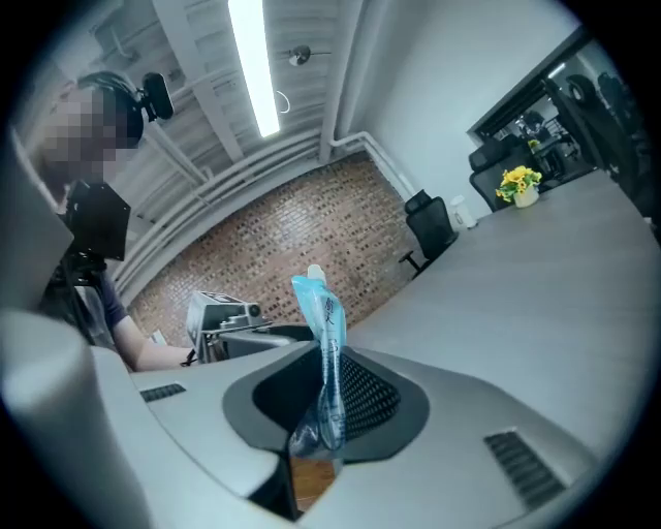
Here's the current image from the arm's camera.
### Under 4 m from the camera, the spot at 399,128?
yes

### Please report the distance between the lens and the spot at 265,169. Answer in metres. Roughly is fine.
Approximately 1.8 m.

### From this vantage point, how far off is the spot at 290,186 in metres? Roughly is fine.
2.1 m.

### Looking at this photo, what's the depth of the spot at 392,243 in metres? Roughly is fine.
Its depth is about 2.1 m.

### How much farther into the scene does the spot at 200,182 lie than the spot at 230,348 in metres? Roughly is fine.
About 1.2 m further away.

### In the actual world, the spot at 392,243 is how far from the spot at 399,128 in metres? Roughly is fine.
Around 1.5 m.

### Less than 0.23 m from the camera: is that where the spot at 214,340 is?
yes

